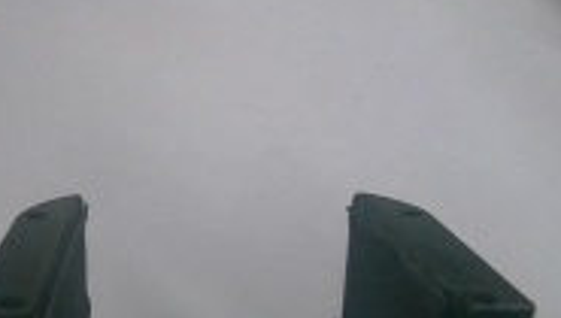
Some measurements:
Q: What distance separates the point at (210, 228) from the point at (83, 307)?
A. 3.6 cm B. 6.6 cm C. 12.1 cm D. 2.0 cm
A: B
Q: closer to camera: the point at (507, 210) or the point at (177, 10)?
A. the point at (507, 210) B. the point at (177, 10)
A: A
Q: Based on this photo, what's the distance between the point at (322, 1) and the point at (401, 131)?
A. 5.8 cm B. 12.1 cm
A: A
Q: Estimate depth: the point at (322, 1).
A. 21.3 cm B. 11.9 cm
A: A
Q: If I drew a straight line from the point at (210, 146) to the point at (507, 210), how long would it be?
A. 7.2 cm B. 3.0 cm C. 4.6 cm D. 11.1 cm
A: A
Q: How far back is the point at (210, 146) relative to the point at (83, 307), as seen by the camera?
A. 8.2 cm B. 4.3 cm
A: A
